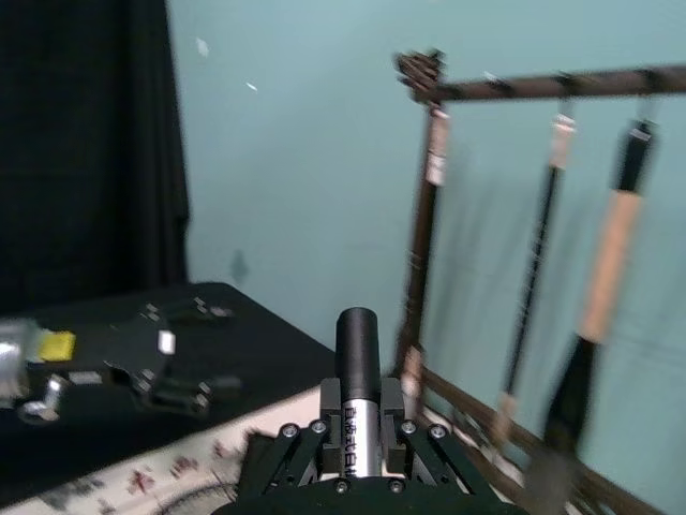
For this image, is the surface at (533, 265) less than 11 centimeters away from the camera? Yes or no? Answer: no
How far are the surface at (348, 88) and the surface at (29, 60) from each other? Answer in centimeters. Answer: 60.5 centimeters
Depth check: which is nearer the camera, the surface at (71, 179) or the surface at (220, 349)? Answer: the surface at (220, 349)
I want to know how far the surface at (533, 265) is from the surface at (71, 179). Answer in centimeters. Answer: 86.7 centimeters
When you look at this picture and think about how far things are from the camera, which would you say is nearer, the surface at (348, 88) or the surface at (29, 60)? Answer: the surface at (348, 88)
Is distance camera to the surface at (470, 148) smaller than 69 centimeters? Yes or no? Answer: yes
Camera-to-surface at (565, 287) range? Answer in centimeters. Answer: 36.1 centimeters
